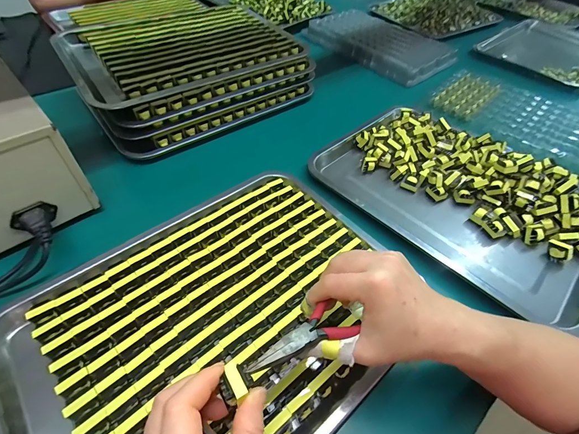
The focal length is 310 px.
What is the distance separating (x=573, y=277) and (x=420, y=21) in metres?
0.82

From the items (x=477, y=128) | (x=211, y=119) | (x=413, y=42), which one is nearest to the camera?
(x=211, y=119)

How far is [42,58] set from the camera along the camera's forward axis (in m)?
0.67

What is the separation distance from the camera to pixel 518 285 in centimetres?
36.9

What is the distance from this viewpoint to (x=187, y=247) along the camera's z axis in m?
0.37

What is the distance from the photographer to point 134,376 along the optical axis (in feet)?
0.93

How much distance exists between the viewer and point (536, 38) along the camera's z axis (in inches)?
38.24

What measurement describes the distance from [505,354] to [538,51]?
1.20m

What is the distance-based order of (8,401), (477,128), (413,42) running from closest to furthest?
(8,401), (477,128), (413,42)

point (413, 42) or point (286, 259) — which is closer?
point (286, 259)

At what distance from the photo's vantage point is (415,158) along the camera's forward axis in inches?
18.94

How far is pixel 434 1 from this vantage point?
3.058 ft

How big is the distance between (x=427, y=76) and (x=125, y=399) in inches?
31.60

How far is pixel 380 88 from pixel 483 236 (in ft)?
1.52

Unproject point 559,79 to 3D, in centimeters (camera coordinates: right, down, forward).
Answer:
(63.5, -32.2, 71.0)

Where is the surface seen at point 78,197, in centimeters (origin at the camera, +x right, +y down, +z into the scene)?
(-26.2, -2.5, 39.3)

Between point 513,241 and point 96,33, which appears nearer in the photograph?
point 513,241

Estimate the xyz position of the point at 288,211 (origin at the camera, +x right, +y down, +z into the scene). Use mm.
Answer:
(-1, -7, 420)

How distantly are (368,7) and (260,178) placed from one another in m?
0.86

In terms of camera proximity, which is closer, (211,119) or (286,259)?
(286,259)

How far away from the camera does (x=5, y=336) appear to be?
0.31 metres

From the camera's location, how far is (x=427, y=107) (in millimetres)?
645

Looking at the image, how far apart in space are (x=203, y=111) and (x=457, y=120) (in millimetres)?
487
